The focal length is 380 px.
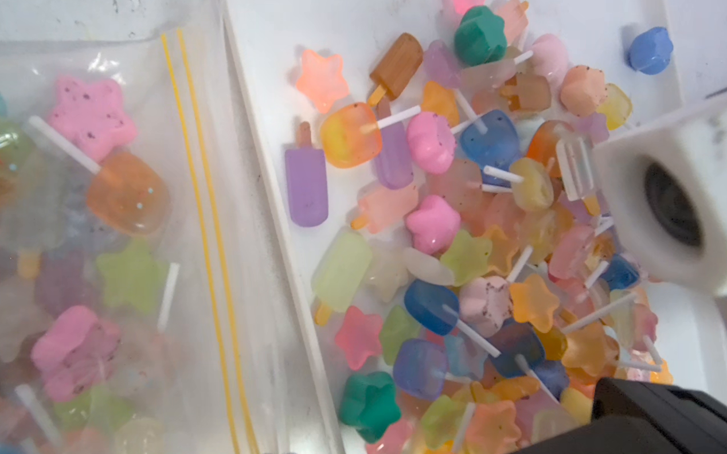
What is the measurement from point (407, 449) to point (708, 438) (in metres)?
0.086

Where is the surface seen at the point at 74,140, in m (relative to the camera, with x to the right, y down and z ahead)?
(-0.084, -0.024, 0.100)

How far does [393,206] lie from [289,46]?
0.069 m

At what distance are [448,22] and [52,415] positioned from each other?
0.680 feet

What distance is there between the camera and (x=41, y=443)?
0.274 feet

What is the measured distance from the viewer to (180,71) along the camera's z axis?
126mm

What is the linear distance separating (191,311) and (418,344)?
0.086 metres

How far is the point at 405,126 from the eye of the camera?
0.532 feet

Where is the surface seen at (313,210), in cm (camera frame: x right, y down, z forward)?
(-1.9, -0.5, 14.3)

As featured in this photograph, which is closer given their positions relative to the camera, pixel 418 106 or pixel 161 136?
pixel 161 136

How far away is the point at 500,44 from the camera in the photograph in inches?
7.43

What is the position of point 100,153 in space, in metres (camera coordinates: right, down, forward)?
(-0.078, -0.021, 0.103)

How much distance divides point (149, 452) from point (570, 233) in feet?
0.607

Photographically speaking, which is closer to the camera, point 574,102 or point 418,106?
point 418,106

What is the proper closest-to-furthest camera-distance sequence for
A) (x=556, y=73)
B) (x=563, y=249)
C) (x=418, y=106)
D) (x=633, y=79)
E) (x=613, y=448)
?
(x=613, y=448) → (x=418, y=106) → (x=563, y=249) → (x=556, y=73) → (x=633, y=79)

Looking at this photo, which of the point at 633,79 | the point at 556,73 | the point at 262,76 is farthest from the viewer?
the point at 633,79

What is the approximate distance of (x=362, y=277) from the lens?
0.499ft

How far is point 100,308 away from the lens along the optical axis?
0.322ft

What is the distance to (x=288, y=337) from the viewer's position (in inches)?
5.44

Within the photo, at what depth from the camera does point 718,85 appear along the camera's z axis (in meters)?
0.341

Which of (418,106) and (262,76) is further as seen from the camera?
(418,106)

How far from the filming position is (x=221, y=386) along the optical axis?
121 mm

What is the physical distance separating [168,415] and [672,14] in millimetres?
376
